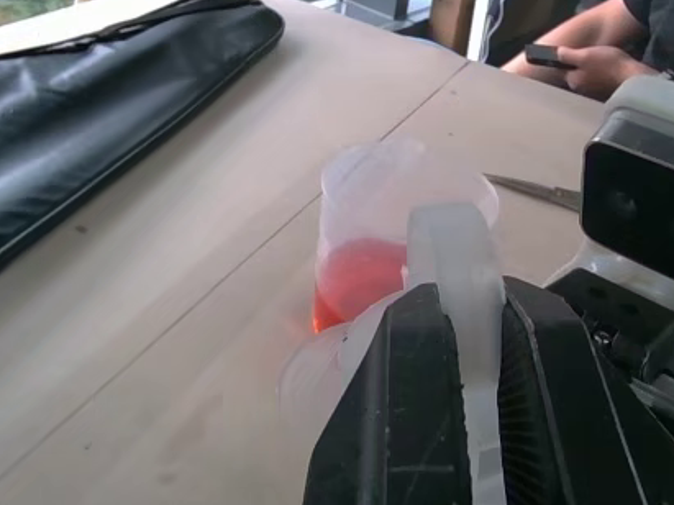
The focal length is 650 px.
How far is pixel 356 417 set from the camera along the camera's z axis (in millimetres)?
68

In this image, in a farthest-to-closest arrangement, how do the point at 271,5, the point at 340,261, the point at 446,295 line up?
the point at 271,5 > the point at 340,261 > the point at 446,295

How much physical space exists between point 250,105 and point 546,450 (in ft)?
1.72

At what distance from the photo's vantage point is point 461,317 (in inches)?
3.55

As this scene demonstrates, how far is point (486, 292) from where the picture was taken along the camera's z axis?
9.1 cm

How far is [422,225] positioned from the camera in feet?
0.36

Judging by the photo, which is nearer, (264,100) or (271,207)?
(271,207)

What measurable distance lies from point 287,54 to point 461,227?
0.57 metres

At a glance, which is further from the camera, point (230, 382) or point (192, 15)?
point (192, 15)

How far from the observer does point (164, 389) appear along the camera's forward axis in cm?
34.0

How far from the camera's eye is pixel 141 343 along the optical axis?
36.2cm

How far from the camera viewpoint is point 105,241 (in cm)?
41.9

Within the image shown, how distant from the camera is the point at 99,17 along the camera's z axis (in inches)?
24.07

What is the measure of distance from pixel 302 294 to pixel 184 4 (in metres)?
0.36

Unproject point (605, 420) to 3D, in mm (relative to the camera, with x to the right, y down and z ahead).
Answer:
(27, 17, 63)

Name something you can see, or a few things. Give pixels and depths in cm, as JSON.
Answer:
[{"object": "plunger", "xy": [455, 253], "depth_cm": 10.0}]

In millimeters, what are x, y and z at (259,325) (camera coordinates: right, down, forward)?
(-42, 42, 379)
